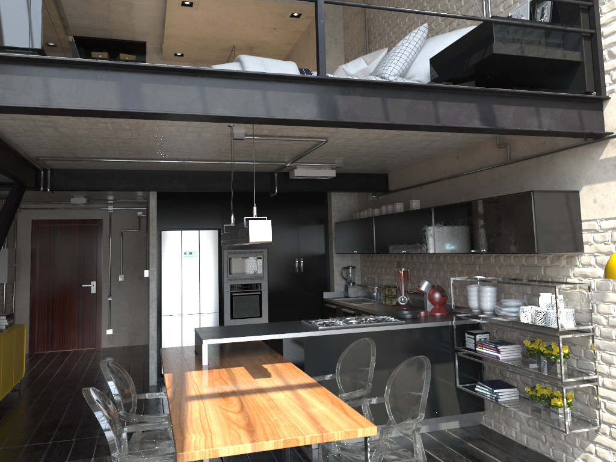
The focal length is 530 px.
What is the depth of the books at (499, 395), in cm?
422.4
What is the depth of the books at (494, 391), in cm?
422.7
